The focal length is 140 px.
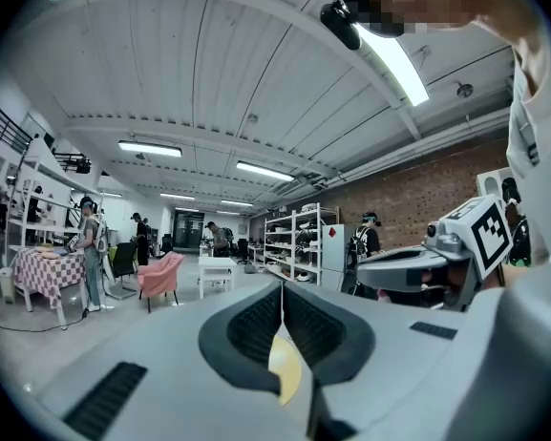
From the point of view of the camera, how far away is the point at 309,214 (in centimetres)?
333.9

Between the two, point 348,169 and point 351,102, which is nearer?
point 351,102

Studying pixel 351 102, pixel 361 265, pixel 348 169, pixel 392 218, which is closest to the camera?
pixel 361 265

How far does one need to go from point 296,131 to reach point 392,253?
237.6 cm

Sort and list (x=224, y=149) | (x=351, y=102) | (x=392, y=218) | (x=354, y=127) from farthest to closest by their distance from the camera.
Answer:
(x=224, y=149), (x=392, y=218), (x=354, y=127), (x=351, y=102)

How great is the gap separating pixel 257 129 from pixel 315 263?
3.111 meters

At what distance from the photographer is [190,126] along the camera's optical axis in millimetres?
1869

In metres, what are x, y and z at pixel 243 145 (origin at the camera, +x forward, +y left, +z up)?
(2.244, 0.561, 1.264)

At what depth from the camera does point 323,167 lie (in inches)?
118.62

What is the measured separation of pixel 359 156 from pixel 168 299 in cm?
459.1

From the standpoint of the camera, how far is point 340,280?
230.4 cm

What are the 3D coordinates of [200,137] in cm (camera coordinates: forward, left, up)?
(194.7, 120.6, 128.7)

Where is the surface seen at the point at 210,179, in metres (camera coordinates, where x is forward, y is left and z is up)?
(3.828, 1.848, 1.133)

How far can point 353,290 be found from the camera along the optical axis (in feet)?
5.082

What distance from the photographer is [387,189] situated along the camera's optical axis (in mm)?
2191

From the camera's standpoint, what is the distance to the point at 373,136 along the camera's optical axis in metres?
1.879

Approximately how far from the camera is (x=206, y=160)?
3.033 meters

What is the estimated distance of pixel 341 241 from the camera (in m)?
2.378

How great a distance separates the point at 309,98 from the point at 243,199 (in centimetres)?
452.7

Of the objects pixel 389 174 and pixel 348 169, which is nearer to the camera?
pixel 389 174

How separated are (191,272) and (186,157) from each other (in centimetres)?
335.9

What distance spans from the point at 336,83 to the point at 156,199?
682.0 cm

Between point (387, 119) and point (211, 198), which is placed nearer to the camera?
point (387, 119)
